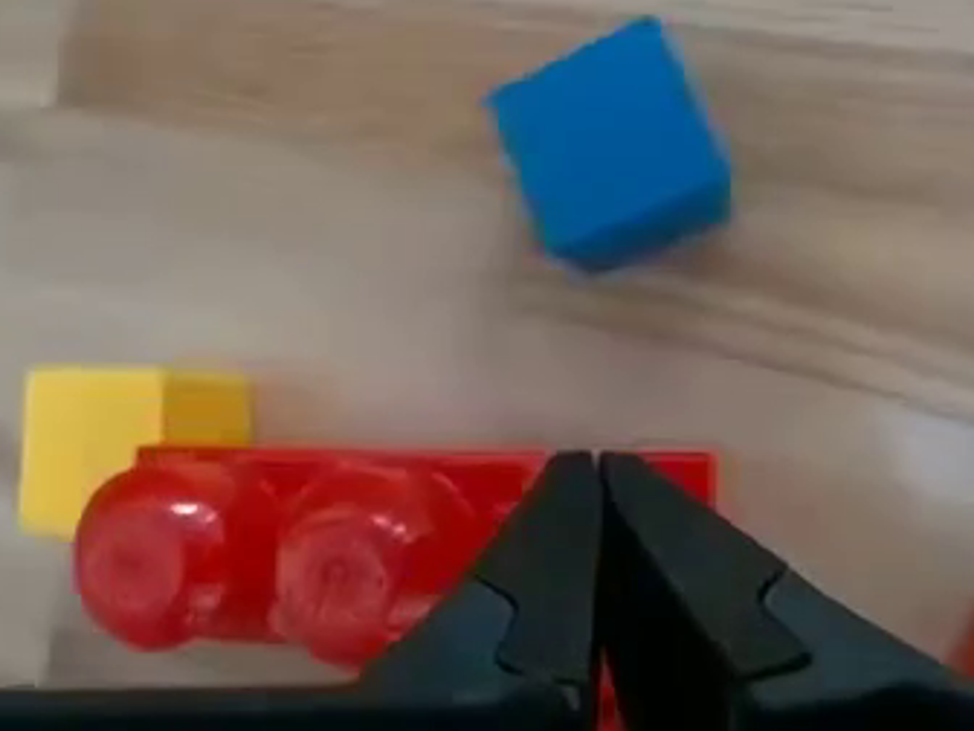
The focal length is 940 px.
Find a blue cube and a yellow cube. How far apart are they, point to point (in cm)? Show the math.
Blue cube: at (618, 158), depth ~ 14.7 cm
Yellow cube: at (102, 413), depth ~ 17.2 cm
Difference in the image plane ~ 10.1 cm
Depth difference = 17.2 - 14.7 = 2.5 cm
Total distance = sqrt(difference in the image plane**2 + depth difference**2) = sqrt(10.1**2 + 2.5**2) = 10.4 cm
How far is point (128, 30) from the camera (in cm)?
21.2
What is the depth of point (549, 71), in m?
0.151
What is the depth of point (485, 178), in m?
0.185
